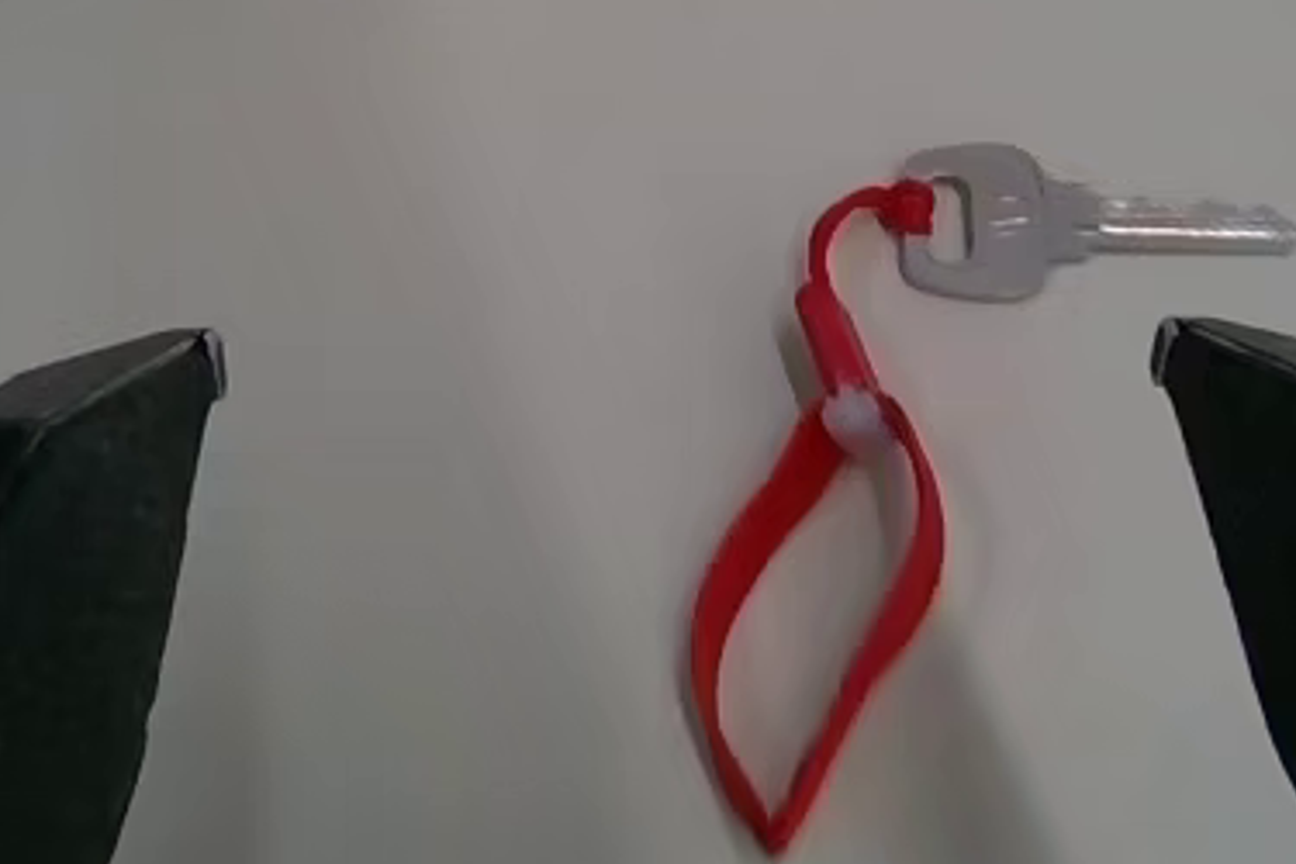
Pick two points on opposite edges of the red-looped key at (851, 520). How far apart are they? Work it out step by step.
Actual size ≈ 2.0 cm
Edge pixels: (759, 491), (940, 549)
Apparent size = √((940 - 759)² + (549 - 491)²) = 190 px
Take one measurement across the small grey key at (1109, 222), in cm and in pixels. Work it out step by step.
Actual size ≈ 4.2 cm
Edge pixels: (965, 222), (1290, 222)
Apparent size = 1290 - 965 = 325 px
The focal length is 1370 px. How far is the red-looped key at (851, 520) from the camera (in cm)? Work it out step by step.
Distance = focal length × actual size / apparent size = 1370 × 2.0 / 190 = 14.4 cm
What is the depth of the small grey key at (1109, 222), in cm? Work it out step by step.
Distance = focal length × actual size / apparent size = 1370 × 4.2 / 325 = 17.7 cm
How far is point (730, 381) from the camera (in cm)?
16.1
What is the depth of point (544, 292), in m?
0.169
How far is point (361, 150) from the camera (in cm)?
18.3
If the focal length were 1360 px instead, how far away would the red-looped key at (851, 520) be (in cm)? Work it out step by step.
Distance = focal length × actual size / apparent size = 1360 × 2.0 / 190 = 14.3 cm
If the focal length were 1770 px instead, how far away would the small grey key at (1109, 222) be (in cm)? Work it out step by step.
Distance = focal length × actual size / apparent size = 1770 × 4.2 / 325 = 22.9 cm
